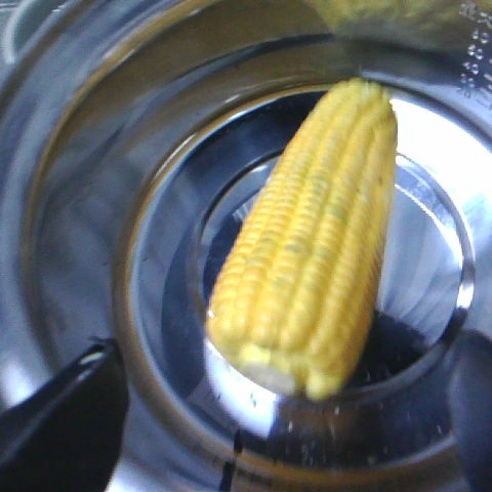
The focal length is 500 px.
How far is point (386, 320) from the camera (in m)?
0.22
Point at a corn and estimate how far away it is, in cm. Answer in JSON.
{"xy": [289, 320], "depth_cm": 15.4}
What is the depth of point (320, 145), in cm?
19.0
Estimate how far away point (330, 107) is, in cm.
20.6
